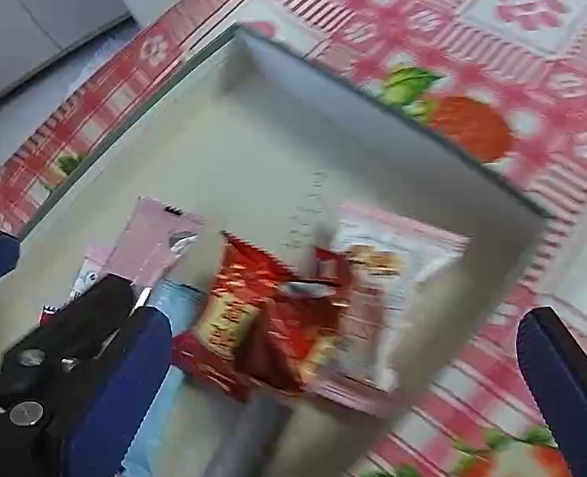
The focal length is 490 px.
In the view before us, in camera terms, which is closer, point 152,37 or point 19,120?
point 152,37

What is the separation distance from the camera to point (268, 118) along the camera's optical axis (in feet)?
0.88

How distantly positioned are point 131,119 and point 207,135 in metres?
0.05

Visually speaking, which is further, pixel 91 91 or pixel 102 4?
pixel 102 4

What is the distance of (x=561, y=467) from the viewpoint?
15.6cm

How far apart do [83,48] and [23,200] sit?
50.75 inches

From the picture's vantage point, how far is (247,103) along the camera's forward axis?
0.28 meters

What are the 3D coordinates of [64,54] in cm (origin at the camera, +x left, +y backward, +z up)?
(70.9, -129.8, 53.0)

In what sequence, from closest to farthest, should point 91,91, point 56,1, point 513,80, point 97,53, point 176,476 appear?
1. point 176,476
2. point 513,80
3. point 91,91
4. point 56,1
5. point 97,53

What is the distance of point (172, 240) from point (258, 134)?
78mm

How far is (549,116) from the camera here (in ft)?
0.71

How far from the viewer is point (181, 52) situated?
0.28 meters

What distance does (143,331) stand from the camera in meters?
0.10

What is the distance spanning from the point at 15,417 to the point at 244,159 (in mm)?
203

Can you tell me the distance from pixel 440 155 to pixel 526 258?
0.06 meters

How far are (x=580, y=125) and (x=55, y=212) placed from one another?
285mm

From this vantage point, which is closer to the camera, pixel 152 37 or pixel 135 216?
pixel 135 216

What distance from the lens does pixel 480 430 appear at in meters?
0.17

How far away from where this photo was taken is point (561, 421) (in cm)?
8.2

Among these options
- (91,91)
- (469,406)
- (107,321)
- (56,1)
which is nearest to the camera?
(107,321)

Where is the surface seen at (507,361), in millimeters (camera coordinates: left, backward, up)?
(-84, -180, -52)

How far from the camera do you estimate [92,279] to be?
0.23 metres

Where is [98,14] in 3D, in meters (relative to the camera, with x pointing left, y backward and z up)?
(0.572, -1.217, 0.614)
